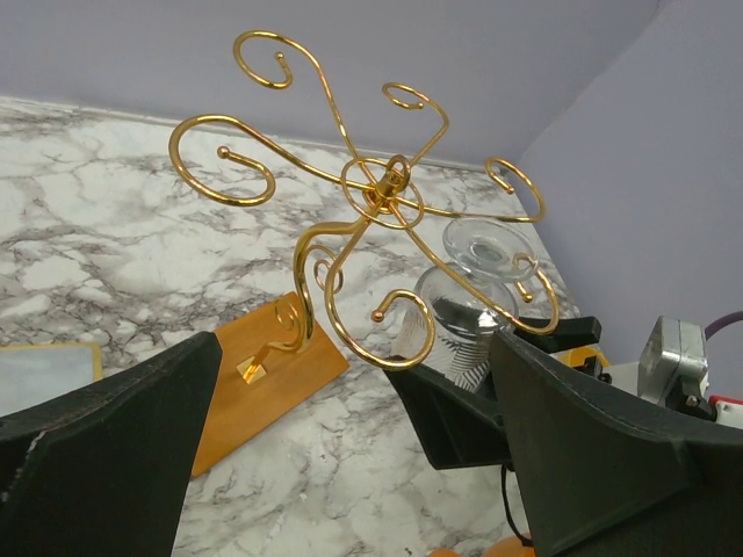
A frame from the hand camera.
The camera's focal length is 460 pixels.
### Distance between end-effector fingertips and the gold rack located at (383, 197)?
I'd put it at 14.1 centimeters.

